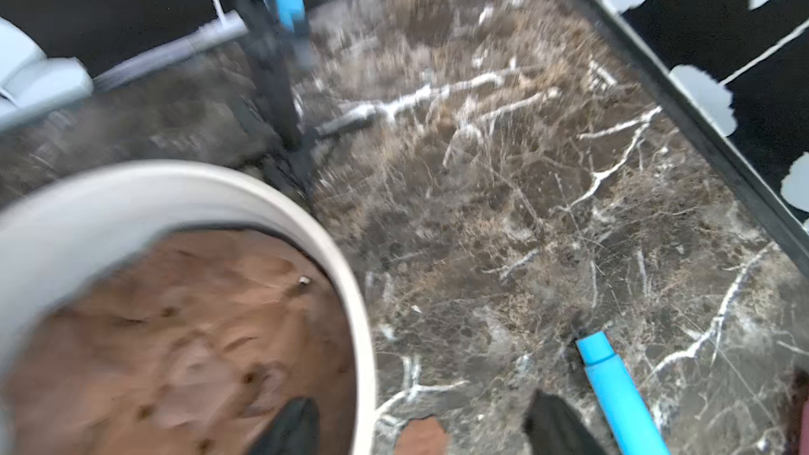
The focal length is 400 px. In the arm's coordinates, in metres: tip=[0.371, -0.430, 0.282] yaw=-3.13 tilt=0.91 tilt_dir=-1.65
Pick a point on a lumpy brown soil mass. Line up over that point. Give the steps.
Lumpy brown soil mass: at (154, 377)
Going straight down, the gripper lands at: (385, 393)
Gap right in the image: about -0.130 m
Gap up in the image: about 0.009 m
Image right, in the arm's axes = (cos(yaw), sin(yaw)) = (cos(-3.13), sin(-3.13)) = (-1.000, -0.012)
Image up, in the arm's axes = (-sin(yaw), cos(yaw)) = (0.012, -1.000)
Move = gap right * image right + gap up * image up = -0.130 * (-1.000, -0.012) + 0.009 * (0.012, -1.000) = (0.130, -0.007) m
New position = tip + move = (0.371, -0.430) + (0.130, -0.007) = (0.501, -0.437) m
Length of the move = sqrt(0.130^2 + (-0.007)^2) = 0.130 m
Lined up before the move (within 0.02 m)? 0.130 >= 0.02, so no
